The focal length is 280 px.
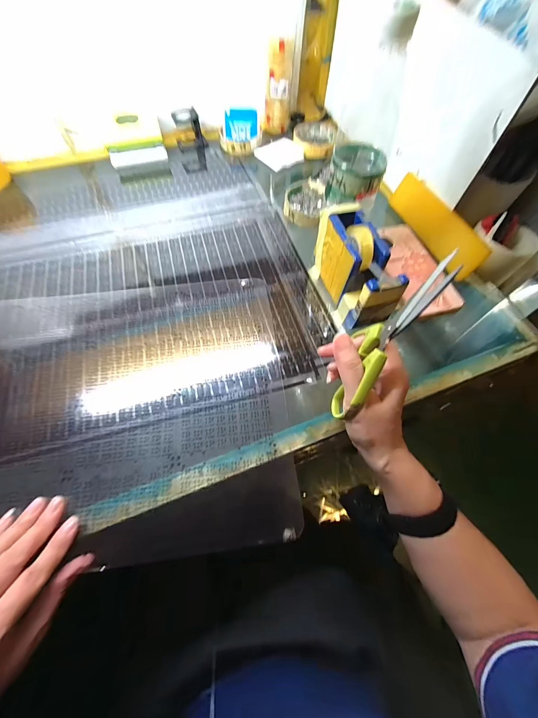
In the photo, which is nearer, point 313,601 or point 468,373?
point 468,373

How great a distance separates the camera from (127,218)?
436mm

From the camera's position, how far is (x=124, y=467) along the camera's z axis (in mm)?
271

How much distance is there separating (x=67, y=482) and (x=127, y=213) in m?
0.393

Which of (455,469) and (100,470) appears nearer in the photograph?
(100,470)

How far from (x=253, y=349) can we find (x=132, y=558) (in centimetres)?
31.7

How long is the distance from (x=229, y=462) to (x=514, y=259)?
463mm

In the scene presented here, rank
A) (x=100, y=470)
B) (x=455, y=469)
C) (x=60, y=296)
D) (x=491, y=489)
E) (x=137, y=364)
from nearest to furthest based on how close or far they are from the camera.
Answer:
1. (x=100, y=470)
2. (x=137, y=364)
3. (x=60, y=296)
4. (x=491, y=489)
5. (x=455, y=469)

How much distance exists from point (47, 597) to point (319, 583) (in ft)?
1.152

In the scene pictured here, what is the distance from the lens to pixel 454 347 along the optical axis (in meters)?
0.498

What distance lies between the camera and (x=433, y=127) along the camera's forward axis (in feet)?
1.254

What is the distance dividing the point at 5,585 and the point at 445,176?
0.640 m

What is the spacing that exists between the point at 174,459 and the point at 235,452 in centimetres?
6.0

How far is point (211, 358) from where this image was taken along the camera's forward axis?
12.75 inches

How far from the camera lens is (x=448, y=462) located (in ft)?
3.447

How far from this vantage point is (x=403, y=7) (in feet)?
0.738

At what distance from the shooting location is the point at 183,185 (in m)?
0.484

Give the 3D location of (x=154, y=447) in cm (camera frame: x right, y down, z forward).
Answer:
(-11.5, 8.9, 27.9)

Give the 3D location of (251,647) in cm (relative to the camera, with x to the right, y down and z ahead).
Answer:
(-2.3, 39.7, 38.2)

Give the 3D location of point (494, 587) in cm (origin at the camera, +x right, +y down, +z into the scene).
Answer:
(19.6, 19.9, 24.2)

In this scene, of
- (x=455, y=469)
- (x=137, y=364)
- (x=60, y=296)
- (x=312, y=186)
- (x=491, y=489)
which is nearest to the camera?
(x=137, y=364)

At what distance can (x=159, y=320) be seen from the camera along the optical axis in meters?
0.347
